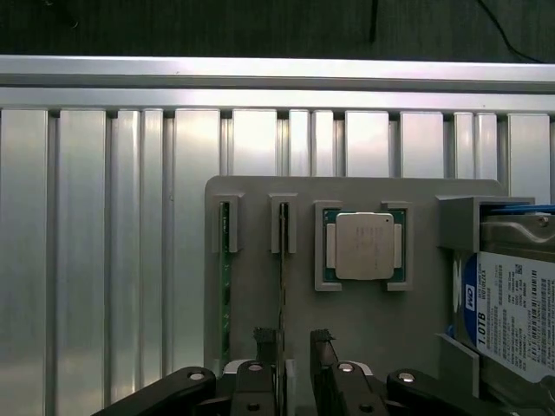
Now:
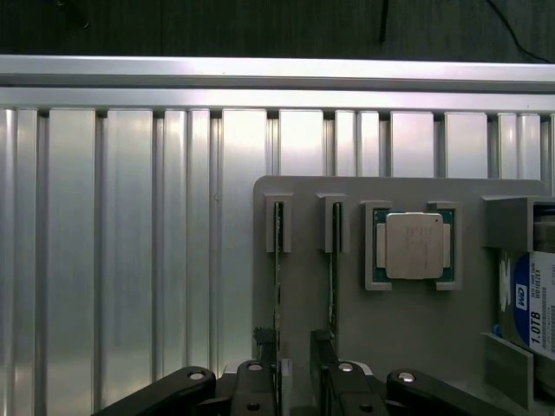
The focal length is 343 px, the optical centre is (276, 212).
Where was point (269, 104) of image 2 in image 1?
[222, 104]
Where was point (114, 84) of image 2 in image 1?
[68, 84]
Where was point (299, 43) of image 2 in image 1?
[289, 43]
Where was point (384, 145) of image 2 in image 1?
[340, 144]
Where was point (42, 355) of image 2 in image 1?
out of view
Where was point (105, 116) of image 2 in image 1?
[58, 116]
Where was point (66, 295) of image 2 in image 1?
[18, 295]
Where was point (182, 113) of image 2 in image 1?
[135, 112]
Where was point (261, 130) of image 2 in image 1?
[214, 130]
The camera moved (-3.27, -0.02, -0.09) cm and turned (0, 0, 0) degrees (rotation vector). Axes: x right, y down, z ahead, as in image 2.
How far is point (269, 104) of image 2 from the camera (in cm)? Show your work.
In image 1: (222, 104)
Lens distortion: small
With the camera's turn undone = (222, 104) rotated by (0, 0, 0) degrees = (222, 104)
Shift in x = 222 - 269 = -47 px
Pixels from centre = 222 - 276 = -54 px
Depth = (focal length * move right - pixels from centre * move ahead) / shift = (343 * (-3.27) - (-54) * (-0.09)) / (-47) = (-1121.61 - 4.86) / (-47) = -1126.47 / (-47) = 24.0 cm
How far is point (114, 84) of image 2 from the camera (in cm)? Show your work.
In image 1: (68, 84)
Lens distortion: small
With the camera's turn undone = (68, 84) rotated by (0, 0, 0) degrees = (68, 84)
Shift in x = 68 - 114 = -46 px
Pixels from centre = 68 - 276 = -208 px
Depth = (focal length * move right - pixels from centre * move ahead) / shift = (343 * (-3.27) - (-208) * (-0.09)) / (-46) = (-1121.61 - 18.72) / (-46) = -1140.33 / (-46) = 24.8 cm
